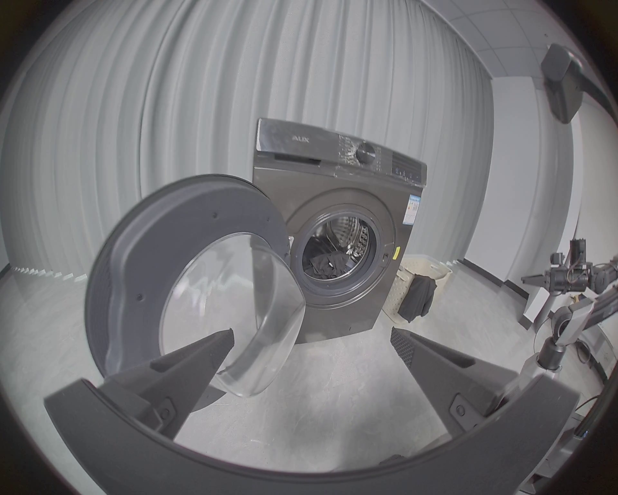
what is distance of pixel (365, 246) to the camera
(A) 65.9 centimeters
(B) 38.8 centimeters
(A)

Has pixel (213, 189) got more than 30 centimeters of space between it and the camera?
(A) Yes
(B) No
(B)

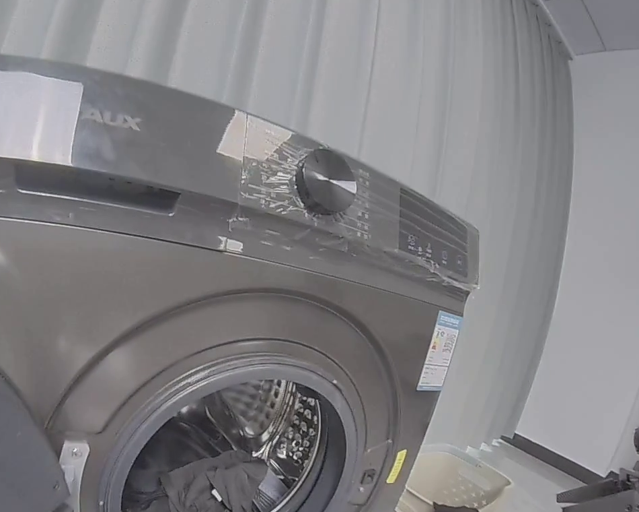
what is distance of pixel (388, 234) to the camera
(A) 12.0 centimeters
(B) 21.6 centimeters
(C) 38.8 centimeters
(C)

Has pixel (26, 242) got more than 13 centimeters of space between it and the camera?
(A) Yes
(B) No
(A)

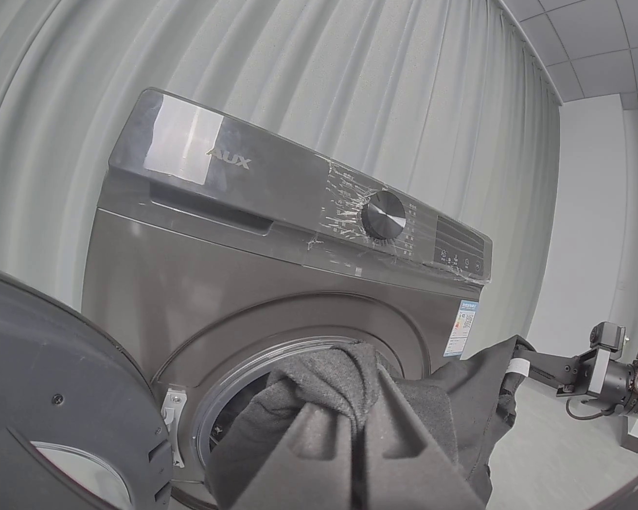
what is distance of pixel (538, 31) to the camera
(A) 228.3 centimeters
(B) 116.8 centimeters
(B)

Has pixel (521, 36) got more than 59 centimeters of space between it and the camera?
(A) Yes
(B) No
(A)

